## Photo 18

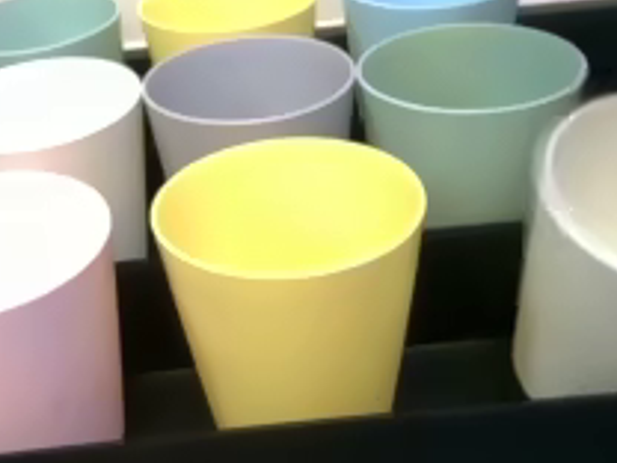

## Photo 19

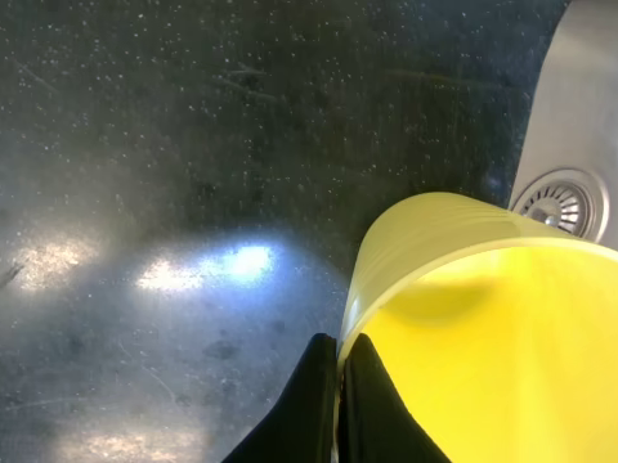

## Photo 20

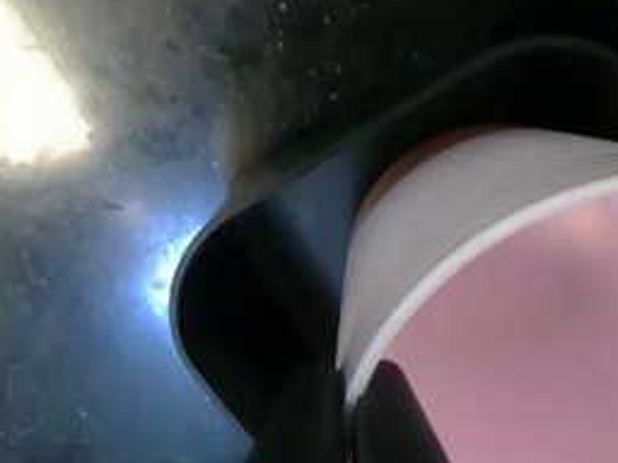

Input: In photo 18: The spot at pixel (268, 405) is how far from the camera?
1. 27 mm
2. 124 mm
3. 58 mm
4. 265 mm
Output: 4
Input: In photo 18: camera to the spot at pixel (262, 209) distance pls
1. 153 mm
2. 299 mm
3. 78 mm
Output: 2
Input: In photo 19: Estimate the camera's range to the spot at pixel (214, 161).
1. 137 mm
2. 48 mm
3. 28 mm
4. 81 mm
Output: 1
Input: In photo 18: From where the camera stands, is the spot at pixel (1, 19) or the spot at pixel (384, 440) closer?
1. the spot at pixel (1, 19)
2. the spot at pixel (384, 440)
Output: 2
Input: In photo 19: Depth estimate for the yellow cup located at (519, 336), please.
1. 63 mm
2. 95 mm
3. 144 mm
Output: 3
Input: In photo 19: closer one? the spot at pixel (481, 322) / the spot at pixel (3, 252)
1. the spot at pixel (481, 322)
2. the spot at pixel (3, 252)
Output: 2
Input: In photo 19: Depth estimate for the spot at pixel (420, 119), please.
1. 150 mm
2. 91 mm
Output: 1
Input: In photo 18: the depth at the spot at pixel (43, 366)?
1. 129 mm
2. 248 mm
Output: 2
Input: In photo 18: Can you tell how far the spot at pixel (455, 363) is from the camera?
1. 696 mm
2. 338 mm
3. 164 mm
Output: 2
